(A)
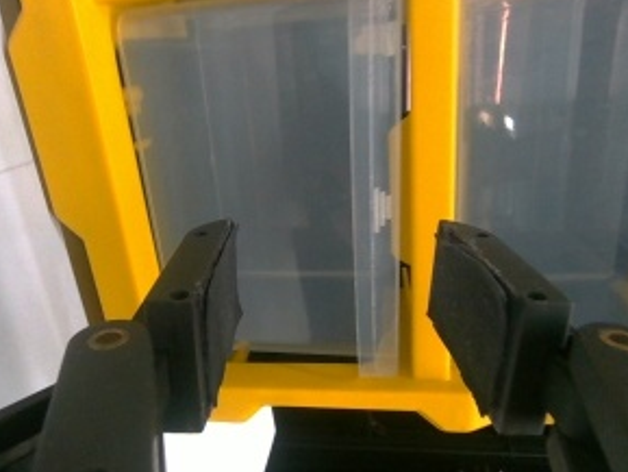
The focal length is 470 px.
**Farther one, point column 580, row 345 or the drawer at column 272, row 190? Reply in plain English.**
My answer is the drawer at column 272, row 190.

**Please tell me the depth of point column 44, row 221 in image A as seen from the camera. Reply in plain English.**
It's 13.6 cm away.

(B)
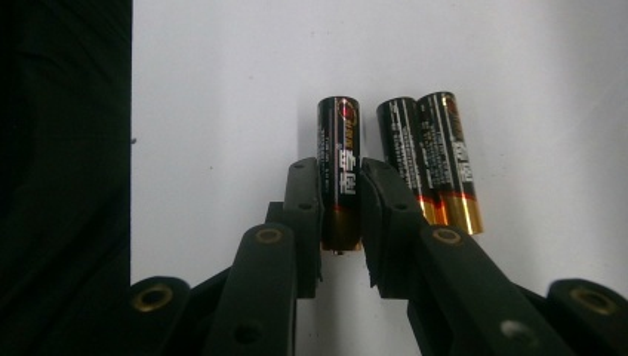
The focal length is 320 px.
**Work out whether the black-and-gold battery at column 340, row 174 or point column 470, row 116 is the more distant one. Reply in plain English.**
I think point column 470, row 116.

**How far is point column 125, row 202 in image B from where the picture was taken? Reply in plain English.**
Point column 125, row 202 in image B sits about 17.8 cm away.

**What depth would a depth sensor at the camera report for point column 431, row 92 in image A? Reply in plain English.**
Looks like 12.2 cm.

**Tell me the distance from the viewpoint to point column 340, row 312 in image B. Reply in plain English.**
The camera is 10.9 cm from point column 340, row 312 in image B.

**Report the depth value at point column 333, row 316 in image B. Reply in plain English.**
Roughly 10.9 cm from the viewpoint.

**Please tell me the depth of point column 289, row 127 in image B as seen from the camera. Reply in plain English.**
It's 12.1 cm away.

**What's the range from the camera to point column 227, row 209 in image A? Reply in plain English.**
It's 14.4 cm away.

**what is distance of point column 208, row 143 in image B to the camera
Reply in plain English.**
11.9 cm from the camera.

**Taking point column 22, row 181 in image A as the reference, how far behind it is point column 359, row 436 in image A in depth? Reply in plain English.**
Looks like 103.8 cm.

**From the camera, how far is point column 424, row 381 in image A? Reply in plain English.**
Close to 14.8 cm.

